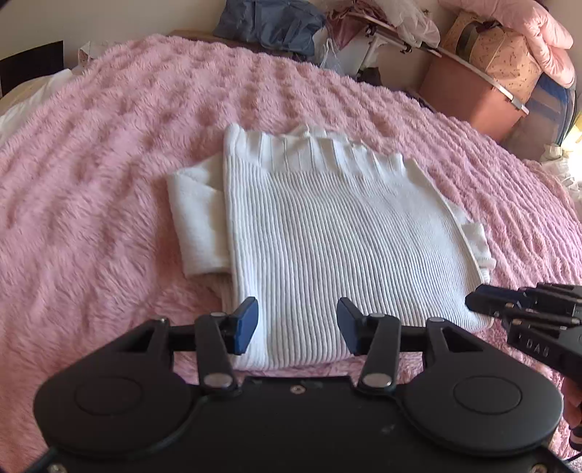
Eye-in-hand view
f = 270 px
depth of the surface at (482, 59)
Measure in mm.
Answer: approximately 914 mm
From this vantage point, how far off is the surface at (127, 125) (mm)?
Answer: approximately 286 mm
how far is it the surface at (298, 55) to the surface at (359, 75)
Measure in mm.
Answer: approximately 356 mm
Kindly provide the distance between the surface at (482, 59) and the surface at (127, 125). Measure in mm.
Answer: approximately 1509 mm
